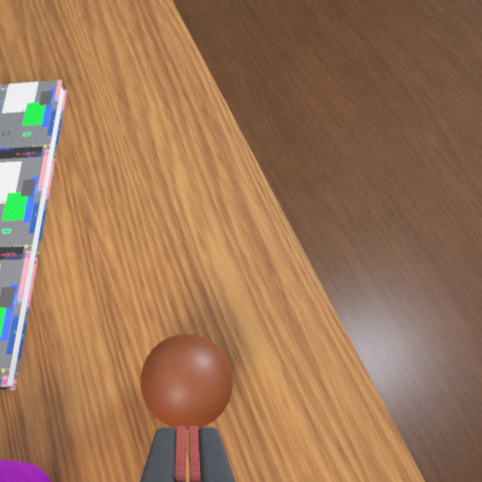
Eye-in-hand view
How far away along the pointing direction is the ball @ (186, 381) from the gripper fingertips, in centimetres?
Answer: 8.8 centimetres from the fingertips.
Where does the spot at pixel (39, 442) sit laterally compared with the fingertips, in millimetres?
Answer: 73 millimetres to the left, roughly.
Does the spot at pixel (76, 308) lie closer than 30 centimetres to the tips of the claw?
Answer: yes
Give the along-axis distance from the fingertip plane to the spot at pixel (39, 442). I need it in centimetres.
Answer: 11.9 centimetres in the pointing direction.
